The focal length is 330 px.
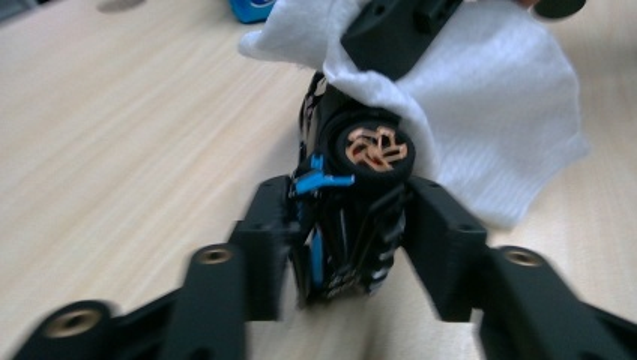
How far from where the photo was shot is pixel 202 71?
244 mm

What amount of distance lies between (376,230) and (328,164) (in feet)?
0.06

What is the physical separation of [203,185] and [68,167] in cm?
8.4

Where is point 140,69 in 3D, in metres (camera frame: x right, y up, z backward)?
(-0.138, 0.086, -0.251)

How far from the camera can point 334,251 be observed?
0.08 meters

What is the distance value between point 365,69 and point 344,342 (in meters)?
0.09

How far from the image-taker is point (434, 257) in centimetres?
7.5

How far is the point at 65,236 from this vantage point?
15.4cm

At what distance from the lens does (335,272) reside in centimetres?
8.7

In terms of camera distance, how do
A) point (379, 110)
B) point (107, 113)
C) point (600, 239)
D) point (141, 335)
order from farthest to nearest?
point (107, 113) > point (600, 239) > point (379, 110) > point (141, 335)

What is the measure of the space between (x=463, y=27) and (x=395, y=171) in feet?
0.21

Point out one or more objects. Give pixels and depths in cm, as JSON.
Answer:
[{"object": "wipe", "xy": [498, 113], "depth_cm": 11.9}, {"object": "small black toy car", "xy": [353, 225], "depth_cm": 8.0}, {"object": "copper-spoked wheel", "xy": [376, 147], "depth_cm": 7.8}]

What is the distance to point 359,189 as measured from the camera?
0.251 feet

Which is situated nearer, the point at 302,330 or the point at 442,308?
the point at 442,308

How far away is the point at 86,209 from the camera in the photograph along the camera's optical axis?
0.537ft

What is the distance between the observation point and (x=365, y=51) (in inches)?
3.61

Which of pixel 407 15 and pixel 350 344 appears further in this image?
pixel 350 344

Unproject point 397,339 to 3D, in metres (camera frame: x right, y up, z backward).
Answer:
(0.028, -0.058, -0.117)
